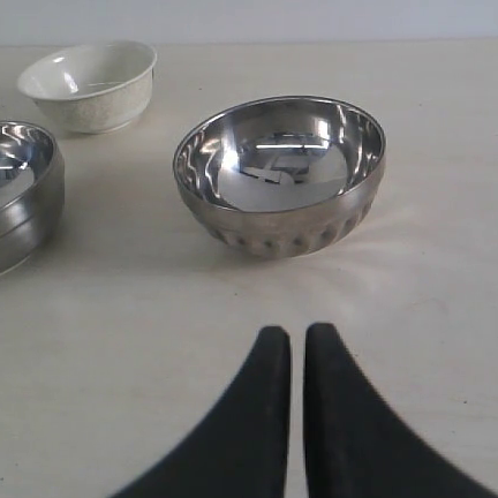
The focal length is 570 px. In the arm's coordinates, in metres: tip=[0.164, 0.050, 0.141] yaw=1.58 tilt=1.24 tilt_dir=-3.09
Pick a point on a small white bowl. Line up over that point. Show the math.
Small white bowl: at (111, 90)
Going straight down, the gripper lands: below the picture
Offset right in the picture ≈ -0.172 m
Offset up in the picture ≈ 0.374 m
Picture right, in the arm's axes = (cos(yaw), sin(yaw)) = (cos(1.58), sin(1.58)) = (-0.009, 1.000)
Picture up, in the arm's axes = (-sin(yaw), cos(yaw)) = (-1.000, -0.009)
Move = offset right × picture right + offset up × picture up = -0.172 × (-0.009, 1.000) + 0.374 × (-1.000, -0.009) = (-0.372, -0.175) m
Goal = tip + move = (0.164, 0.050) + (-0.372, -0.175) = (-0.208, -0.125) m
Length of the move = √((-0.372)² + (-0.175)²) = 0.411 m
Lined up to begin with (within 0.02 m)? 0.411 ≥ 0.02, so no
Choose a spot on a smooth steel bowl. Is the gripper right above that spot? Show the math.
Smooth steel bowl: at (278, 174)
Going straight down, the gripper lands: below the picture
Offset right in the picture ≈ -0.025 m
Offset up in the picture ≈ 0.239 m
Picture right, in the arm's axes = (cos(yaw), sin(yaw)) = (cos(1.58), sin(1.58)) = (-0.009, 1.000)
Picture up, in the arm's axes = (-sin(yaw), cos(yaw)) = (-1.000, -0.009)
Move = offset right × picture right + offset up × picture up = -0.025 × (-0.009, 1.000) + 0.239 × (-1.000, -0.009) = (-0.239, -0.027) m
Goal = tip + move = (0.164, 0.050) + (-0.239, -0.027) = (-0.075, 0.023) m
Length of the move = √((-0.239)² + (-0.027)²) = 0.241 m
Lined up (within 0.02 m)? 0.241 ≥ 0.02, so no
